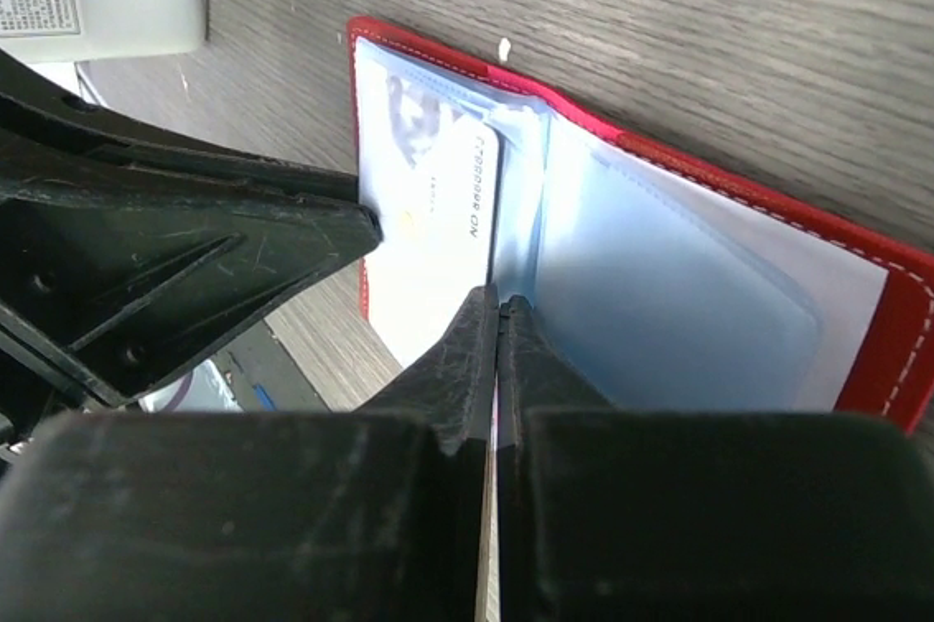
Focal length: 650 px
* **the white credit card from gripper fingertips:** 40 millimetres.
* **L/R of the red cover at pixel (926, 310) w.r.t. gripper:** Right.
